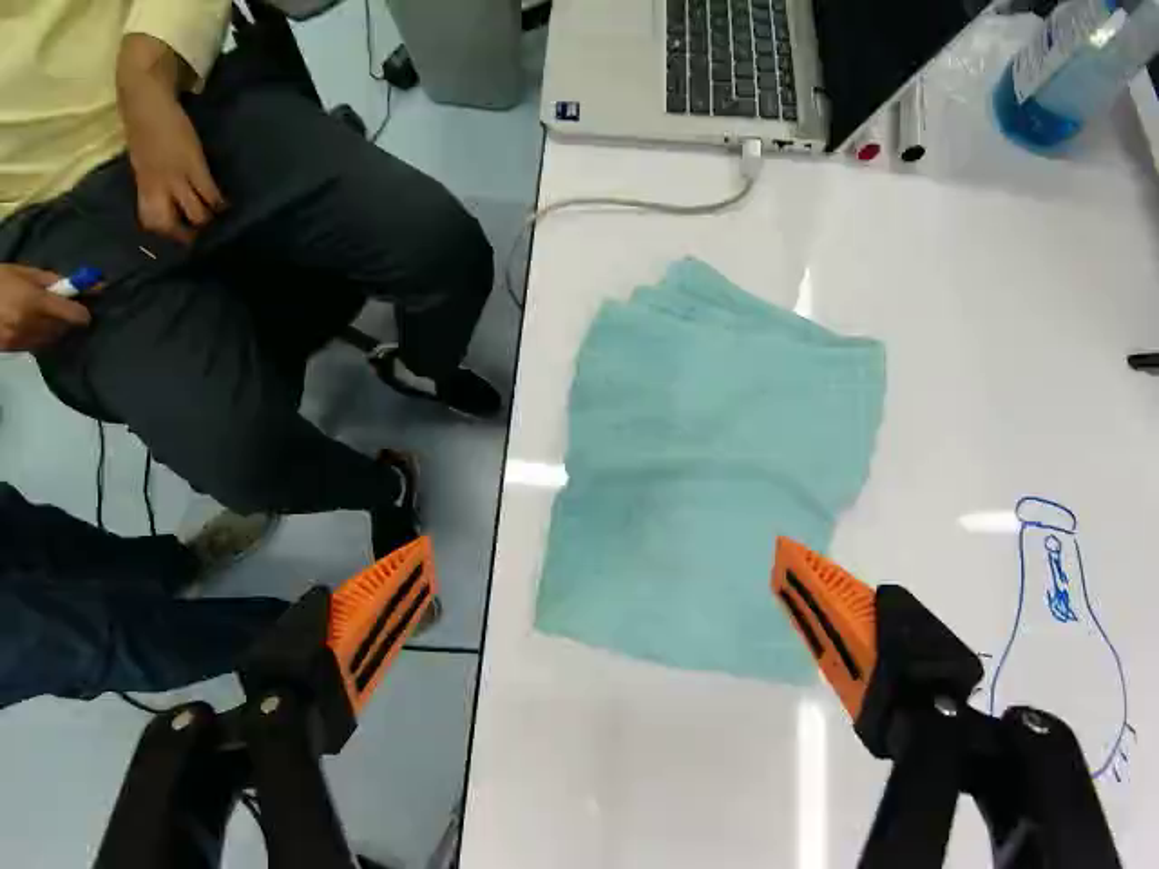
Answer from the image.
Tap the blue bottle at (1047, 91) on its side farthest from the laptop. Does it scoot right or left as the camera sees it?

Left.

After the blue bottle at (1047, 91) and the laptop trade places, the laptop ends up on which side of where it started in the image, right or left?

Right.

